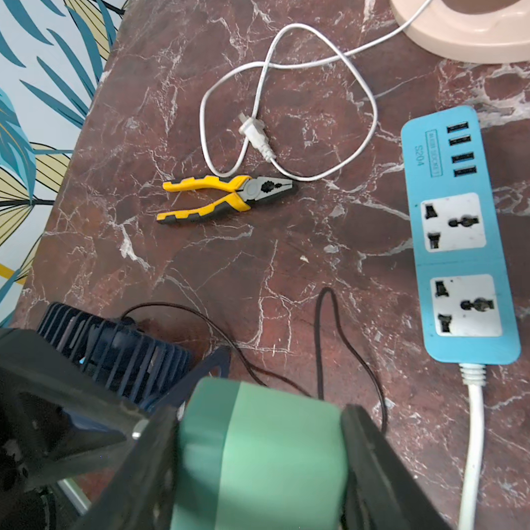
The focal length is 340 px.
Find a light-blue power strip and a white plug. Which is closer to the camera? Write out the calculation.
Light-blue power strip: pixel (471, 332), depth ≈ 20.0 cm
White plug: pixel (252, 127), depth ≈ 34.7 cm
Depths: 20.0 < 34.7
Closer to the camera: light-blue power strip
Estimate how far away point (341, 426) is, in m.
0.09
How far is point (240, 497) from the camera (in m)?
0.08
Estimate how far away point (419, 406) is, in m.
0.23
